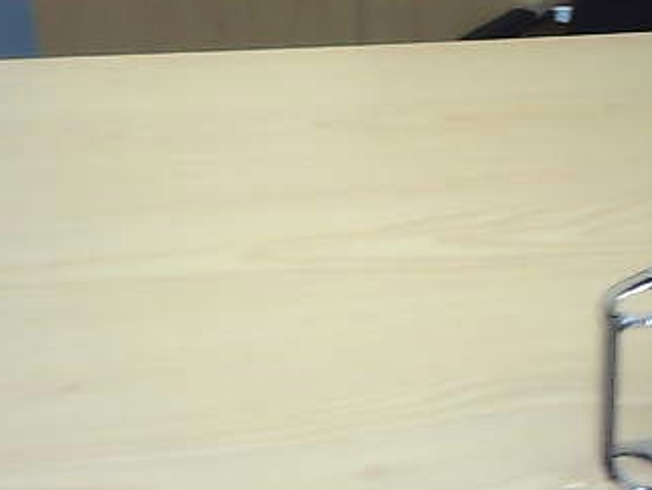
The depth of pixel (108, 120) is 72.6cm.
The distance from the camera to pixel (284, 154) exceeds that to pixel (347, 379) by 23.8cm.
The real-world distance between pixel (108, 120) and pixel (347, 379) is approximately 38.6cm.
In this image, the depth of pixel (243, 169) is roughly 63.9cm.
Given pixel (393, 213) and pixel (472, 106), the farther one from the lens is pixel (472, 106).
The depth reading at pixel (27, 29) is 186.3cm.
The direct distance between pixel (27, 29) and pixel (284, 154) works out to 137.4cm.
